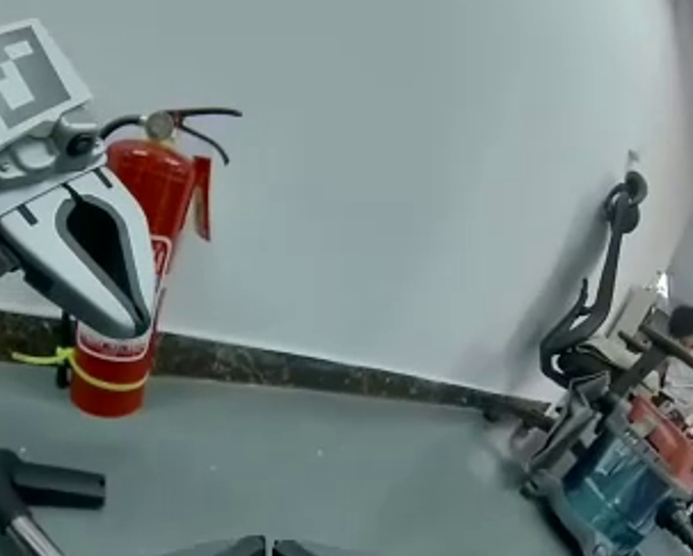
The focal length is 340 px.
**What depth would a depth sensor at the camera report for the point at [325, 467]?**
607 millimeters.

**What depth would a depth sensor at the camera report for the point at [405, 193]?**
813 millimeters.

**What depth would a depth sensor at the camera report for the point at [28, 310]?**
437 millimeters.

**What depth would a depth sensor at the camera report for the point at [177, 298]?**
604 millimeters.

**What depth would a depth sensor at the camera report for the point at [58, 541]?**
222 millimeters.

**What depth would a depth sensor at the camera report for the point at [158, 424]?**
491 millimeters.

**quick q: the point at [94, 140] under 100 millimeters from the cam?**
No.

